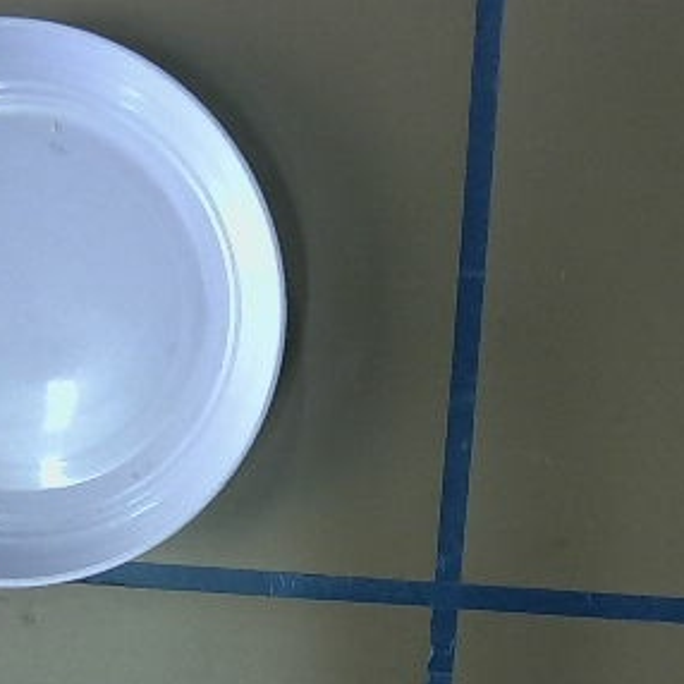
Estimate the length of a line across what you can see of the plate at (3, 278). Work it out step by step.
Actual span ≈ 20.1 cm
Edges: (2, 17), (2, 584)
Span in pixels = 584 − 17 = 567 px
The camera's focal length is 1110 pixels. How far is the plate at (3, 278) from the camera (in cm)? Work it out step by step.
Depth = focal length × actual span ÷ span in pixels = 1110 × 20.1 ÷ 567 = 39.3 cm
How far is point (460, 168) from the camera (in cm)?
41.1
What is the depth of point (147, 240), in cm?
41.2
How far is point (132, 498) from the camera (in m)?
0.41
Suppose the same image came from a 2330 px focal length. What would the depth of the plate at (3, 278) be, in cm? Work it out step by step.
Depth = focal length × actual span ÷ span in pixels = 2330 × 20.1 ÷ 567 = 82.6 cm
